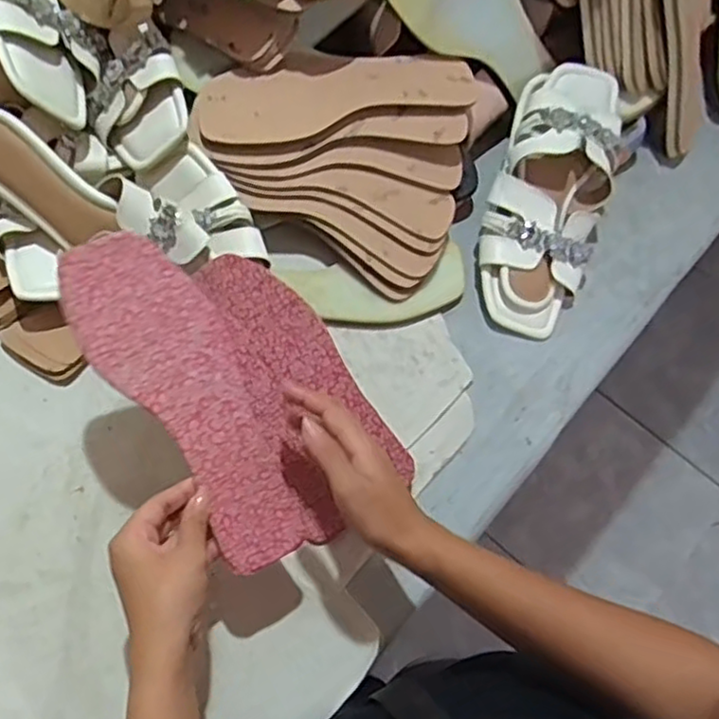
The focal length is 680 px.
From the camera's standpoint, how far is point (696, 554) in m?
1.403

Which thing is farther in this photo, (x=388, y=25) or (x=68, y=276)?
(x=388, y=25)

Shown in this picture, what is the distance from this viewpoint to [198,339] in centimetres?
45.8

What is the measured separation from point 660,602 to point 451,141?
1087mm

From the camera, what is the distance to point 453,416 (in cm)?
60.4

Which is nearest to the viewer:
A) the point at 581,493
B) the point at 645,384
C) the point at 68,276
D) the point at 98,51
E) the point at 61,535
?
the point at 68,276

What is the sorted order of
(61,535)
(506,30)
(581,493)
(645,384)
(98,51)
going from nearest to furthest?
(61,535) → (98,51) → (506,30) → (581,493) → (645,384)

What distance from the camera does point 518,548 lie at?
1.359m

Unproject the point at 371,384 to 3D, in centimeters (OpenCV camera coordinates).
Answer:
(1.0, 2.4, 61.2)

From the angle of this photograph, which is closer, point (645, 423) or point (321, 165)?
point (321, 165)

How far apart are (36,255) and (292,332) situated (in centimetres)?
22.9

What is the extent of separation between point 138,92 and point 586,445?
1194 millimetres

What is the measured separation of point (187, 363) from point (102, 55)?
316mm

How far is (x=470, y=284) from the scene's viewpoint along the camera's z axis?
662 millimetres

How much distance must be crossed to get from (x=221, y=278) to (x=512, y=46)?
1.169 feet

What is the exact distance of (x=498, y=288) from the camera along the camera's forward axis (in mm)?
644

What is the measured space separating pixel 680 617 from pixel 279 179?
3.959ft

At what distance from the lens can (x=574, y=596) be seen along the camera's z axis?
40.9cm

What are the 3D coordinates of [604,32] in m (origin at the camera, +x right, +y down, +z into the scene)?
(0.216, -0.287, 0.683)

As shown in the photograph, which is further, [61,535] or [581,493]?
[581,493]

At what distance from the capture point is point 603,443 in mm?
1485

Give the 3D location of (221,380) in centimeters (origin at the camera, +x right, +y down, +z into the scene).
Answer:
(-9.4, 1.5, 46.0)

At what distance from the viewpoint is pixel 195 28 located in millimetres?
626
